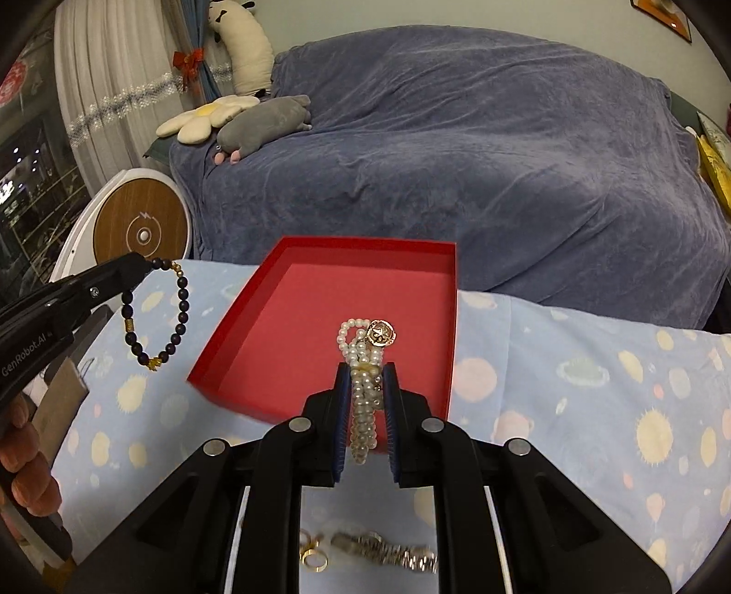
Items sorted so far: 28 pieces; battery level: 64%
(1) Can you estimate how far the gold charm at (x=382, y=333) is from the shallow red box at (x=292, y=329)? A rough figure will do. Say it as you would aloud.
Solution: twenty-two centimetres
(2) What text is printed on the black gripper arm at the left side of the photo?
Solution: The arm is printed with "GenRobot.AI" in light lettering.
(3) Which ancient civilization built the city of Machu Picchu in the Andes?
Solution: Machu Picchu was built by the Inca civilization.
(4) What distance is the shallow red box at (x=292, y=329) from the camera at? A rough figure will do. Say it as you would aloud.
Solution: thirty-three centimetres
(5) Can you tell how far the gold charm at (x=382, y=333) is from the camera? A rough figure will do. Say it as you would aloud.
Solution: thirteen centimetres
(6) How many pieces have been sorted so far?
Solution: 28 pieces
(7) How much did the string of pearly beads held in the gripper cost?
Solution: I can't tell from the photo what the beads cost.
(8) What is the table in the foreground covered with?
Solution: A light blue patterned cloth
